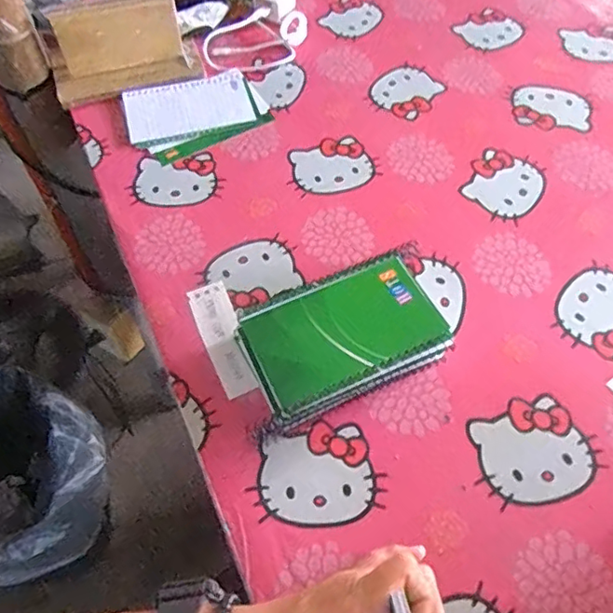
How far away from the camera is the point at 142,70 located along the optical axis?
0.624 m

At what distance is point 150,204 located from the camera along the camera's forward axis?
0.533 meters

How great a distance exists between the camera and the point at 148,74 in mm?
624

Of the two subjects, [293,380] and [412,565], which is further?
[293,380]

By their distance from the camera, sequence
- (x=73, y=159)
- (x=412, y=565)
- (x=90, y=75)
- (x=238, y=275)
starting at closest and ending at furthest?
(x=412, y=565) → (x=238, y=275) → (x=90, y=75) → (x=73, y=159)

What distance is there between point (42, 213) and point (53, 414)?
25.25 inches

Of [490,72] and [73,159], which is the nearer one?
[490,72]

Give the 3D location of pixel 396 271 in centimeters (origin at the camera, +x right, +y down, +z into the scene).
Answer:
(6.8, -2.6, 42.4)

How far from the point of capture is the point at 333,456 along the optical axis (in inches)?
15.57

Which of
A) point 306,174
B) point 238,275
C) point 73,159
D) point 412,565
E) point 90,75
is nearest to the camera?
point 412,565

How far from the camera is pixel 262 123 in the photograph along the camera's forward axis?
1.945ft

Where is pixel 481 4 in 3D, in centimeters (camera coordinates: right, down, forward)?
(21.6, -37.3, 70.5)

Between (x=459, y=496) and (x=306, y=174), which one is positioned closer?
(x=459, y=496)

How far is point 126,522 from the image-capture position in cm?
114.1

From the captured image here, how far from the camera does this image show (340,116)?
59.4 cm

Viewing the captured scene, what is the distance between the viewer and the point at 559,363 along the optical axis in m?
0.434

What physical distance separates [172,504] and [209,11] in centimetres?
92.3

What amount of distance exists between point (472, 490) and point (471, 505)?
10mm

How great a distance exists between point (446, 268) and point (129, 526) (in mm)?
948

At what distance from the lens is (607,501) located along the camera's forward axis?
374 millimetres

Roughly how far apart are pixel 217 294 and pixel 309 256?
8.8 cm

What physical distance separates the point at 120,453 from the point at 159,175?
2.864 ft

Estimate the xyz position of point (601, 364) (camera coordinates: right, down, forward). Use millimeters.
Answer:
(227, 45, 432)
